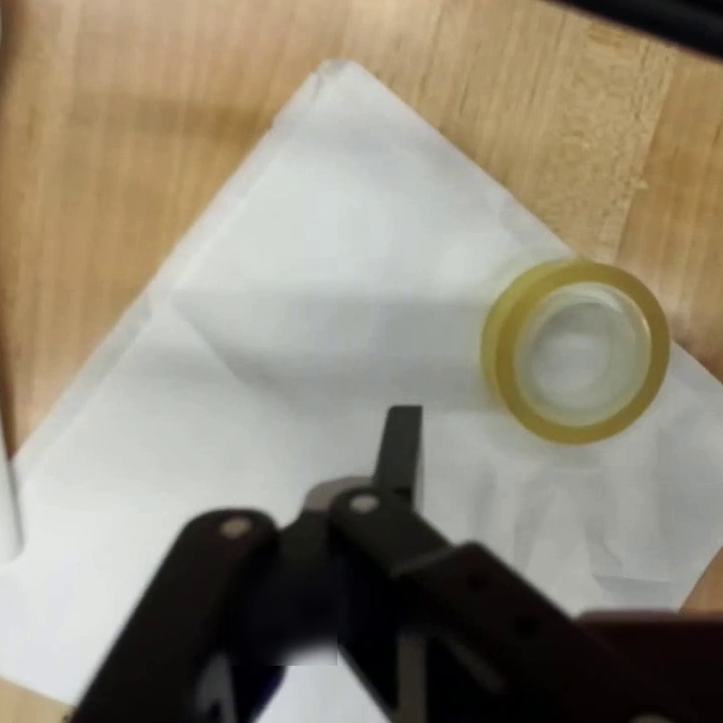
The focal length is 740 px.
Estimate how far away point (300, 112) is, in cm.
16.7
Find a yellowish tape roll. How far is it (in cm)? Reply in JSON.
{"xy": [574, 299], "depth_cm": 18.9}
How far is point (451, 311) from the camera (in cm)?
18.5
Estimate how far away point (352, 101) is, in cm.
16.9
